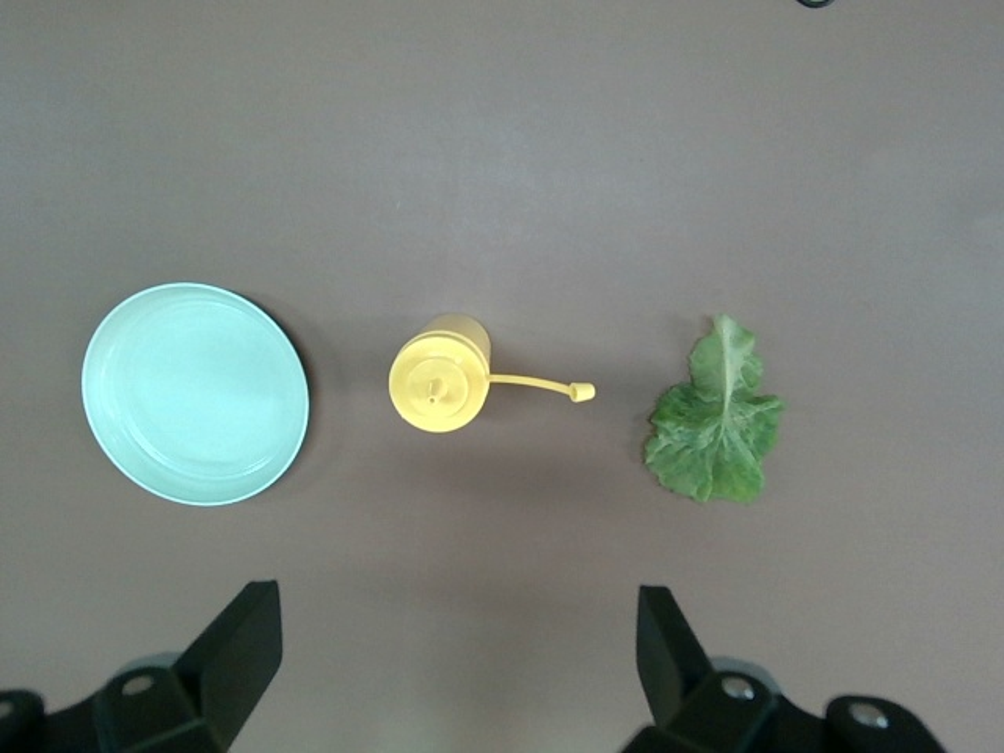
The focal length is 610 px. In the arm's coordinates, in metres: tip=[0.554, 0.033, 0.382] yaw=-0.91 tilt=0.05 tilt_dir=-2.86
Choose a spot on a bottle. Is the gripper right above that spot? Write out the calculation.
Bottle: at (443, 372)
Going straight down, the gripper lands at: (497, 377)
Gap right in the picture: about -0.029 m
Gap up in the picture: about 0.030 m
Picture right, in the arm's axes = (cos(yaw), sin(yaw)) = (cos(-0.91), sin(-0.91)) = (0.614, -0.790)
Picture up, in the arm's axes = (-sin(yaw), cos(yaw)) = (0.790, 0.614)
Move = gap right * picture right + gap up * picture up = -0.029 * (0.614, -0.790) + 0.030 * (0.790, 0.614) = (0.006, 0.041) m
Goal = tip + move = (0.554, 0.033) + (0.006, 0.041) = (0.560, 0.074) m
Length of the move = sqrt(0.006^2 + 0.041^2) = 0.041 m
Lined up (within 0.02 m)? 0.041 >= 0.02, so no
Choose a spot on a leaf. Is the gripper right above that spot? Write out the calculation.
Leaf: at (714, 414)
Going straight down, the gripper lands at: (497, 377)
Gap right in the picture: about 0.189 m
Gap up in the picture: about -0.032 m
Picture right, in the arm's axes = (cos(yaw), sin(yaw)) = (cos(-0.91), sin(-0.91)) = (0.614, -0.790)
Picture up, in the arm's axes = (-sin(yaw), cos(yaw)) = (0.790, 0.614)
Move = gap right * picture right + gap up * picture up = 0.189 * (0.614, -0.790) + (-0.032) * (0.790, 0.614) = (0.091, -0.169) m
Goal = tip + move = (0.554, 0.033) + (0.091, -0.169) = (0.645, -0.136) m
Length of the move = sqrt(0.091^2 + (-0.169)^2) = 0.192 m
Lined up (within 0.02 m)? 0.192 >= 0.02, so no
